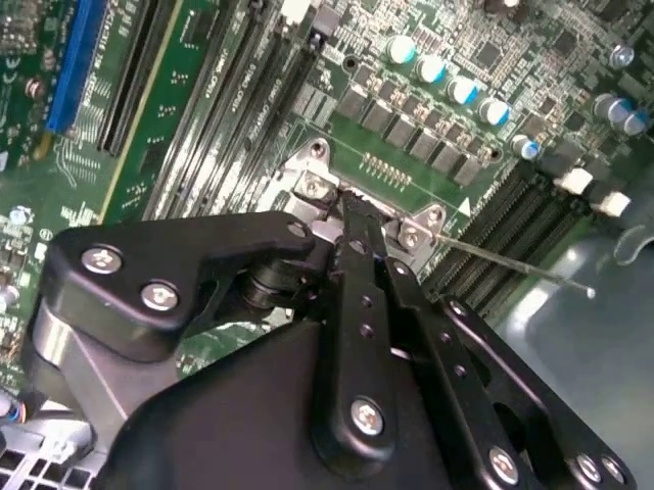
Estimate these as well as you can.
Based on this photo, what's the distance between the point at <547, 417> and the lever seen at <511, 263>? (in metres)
Around 0.10 metres, point to point.
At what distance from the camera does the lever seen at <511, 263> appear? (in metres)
Around 0.18 metres.
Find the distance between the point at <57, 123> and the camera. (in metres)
That's 0.14 metres.
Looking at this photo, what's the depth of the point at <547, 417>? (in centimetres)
About 9 centimetres.
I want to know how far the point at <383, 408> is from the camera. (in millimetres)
The camera is 65 millimetres from the point at <383, 408>.
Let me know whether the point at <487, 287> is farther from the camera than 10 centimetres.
Yep.
